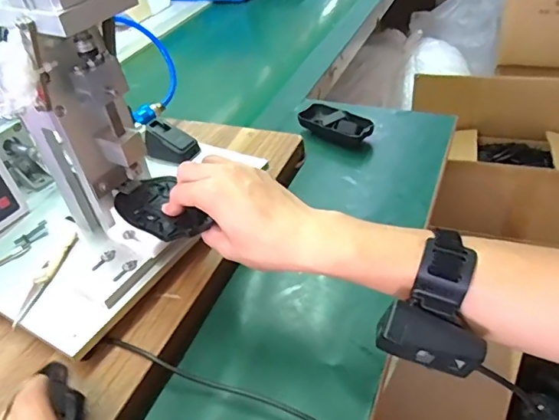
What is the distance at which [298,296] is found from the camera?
48.0 centimetres

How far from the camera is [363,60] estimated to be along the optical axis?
1.39m

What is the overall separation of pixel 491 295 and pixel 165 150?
1.348 ft

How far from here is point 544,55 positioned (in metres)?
1.53

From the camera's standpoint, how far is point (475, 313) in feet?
1.10

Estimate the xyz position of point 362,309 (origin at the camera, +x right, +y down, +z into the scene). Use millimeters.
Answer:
(79, 95, 452)

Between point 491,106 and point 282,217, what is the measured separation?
103.6cm

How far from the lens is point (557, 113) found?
1195mm

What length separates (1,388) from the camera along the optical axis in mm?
404

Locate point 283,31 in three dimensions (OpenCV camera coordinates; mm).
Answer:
(12, -498, 1324)

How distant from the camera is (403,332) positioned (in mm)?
322

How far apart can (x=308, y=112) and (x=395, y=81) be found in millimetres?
794

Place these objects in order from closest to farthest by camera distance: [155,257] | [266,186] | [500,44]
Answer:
1. [266,186]
2. [155,257]
3. [500,44]

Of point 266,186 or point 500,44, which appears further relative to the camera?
point 500,44

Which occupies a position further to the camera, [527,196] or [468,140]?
[468,140]

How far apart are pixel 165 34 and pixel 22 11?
94.5 centimetres

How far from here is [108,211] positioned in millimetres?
470

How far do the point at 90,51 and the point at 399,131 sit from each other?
1.468ft

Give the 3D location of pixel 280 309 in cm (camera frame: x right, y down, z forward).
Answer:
(0.1, 10.0, 47.6)

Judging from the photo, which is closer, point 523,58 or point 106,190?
point 106,190

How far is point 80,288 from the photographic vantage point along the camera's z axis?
442 mm

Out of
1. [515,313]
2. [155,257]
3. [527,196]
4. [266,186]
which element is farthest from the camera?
[527,196]

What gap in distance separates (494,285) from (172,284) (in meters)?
0.29
